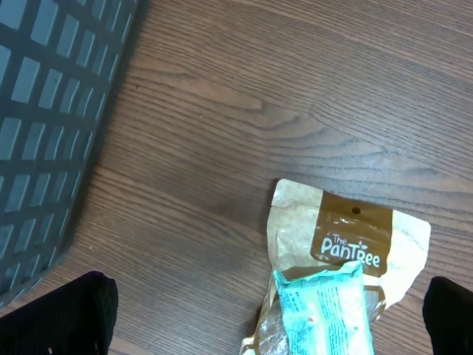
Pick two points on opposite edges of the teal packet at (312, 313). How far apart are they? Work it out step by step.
Real size: about 7.4 cm
Endpoints: (283, 317), (365, 307)
Size in the image = sqrt((365 - 283)^2 + (317 - 307)^2) = 83 px
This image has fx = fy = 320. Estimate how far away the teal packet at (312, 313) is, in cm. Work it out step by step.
Depth = focal length * real size / size in the image = 320 * 7.4 / 83 = 28.5 cm
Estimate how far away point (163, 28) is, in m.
0.32
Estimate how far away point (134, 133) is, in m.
0.33
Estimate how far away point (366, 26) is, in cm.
31.4
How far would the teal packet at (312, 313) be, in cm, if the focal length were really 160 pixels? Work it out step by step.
Depth = focal length * real size / size in the image = 160 * 7.4 / 83 = 14.3 cm
